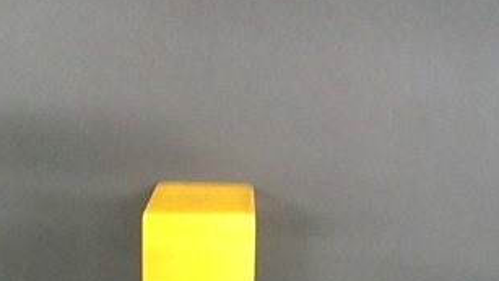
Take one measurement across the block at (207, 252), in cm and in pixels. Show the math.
True size ≈ 4.9 cm
Opposite edges: (142, 252), (256, 252)
Size in pixels = 256 - 142 = 114 px
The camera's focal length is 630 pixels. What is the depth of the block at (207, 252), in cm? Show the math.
Distance = focal length * true size / size in pixels = 630 * 4.9 / 114 = 27.1 cm
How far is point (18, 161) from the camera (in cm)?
32.2
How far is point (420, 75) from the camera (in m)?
0.316
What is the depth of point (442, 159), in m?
0.321
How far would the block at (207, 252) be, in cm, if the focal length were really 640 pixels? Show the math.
Distance = focal length * true size / size in pixels = 640 * 4.9 / 114 = 27.5 cm
